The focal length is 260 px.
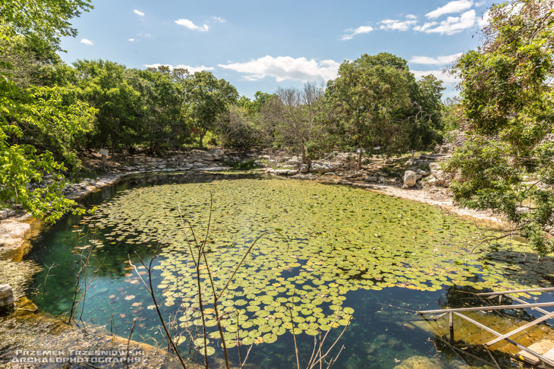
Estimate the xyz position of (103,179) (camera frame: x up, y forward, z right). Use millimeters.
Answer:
(324, 17344, -11581)

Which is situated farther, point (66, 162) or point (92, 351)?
point (66, 162)

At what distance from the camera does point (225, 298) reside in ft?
14.5

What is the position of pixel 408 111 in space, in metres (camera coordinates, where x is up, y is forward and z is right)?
(6.03, 21.34, 10.75)

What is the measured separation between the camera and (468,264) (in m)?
5.74

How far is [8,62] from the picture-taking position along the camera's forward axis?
4.66 metres

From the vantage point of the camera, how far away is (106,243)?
6.78 meters

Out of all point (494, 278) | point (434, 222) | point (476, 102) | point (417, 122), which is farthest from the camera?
point (417, 122)

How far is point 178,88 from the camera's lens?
95.6ft

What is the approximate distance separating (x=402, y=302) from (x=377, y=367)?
5.42 feet

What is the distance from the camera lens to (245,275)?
5246 millimetres

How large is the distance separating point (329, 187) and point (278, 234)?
30.0 ft

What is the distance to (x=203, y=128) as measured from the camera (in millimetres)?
31109

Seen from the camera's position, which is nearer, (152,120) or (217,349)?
(217,349)

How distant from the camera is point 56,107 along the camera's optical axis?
17.7ft

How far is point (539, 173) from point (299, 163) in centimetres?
1823

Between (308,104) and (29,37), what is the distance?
54.1ft

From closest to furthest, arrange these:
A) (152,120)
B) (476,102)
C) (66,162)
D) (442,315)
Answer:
(442,315) → (476,102) → (66,162) → (152,120)

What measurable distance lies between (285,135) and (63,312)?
68.7 feet

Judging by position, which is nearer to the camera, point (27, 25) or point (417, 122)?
point (27, 25)

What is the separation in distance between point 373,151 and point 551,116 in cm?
1420

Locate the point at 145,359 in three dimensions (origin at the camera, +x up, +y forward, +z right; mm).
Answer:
(-2154, 3201, -1612)

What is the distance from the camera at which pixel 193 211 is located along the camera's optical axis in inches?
386
